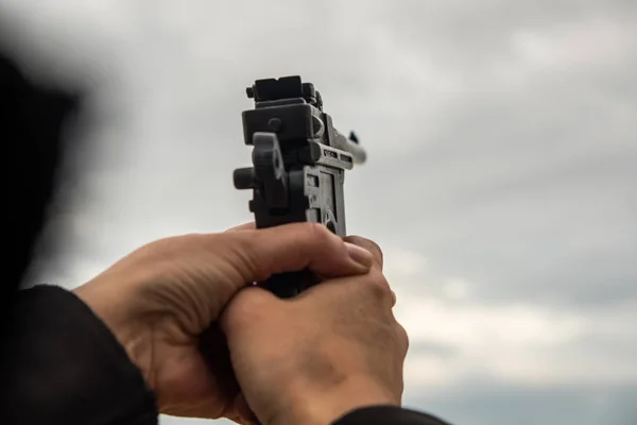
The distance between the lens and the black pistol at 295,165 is 42 cm.
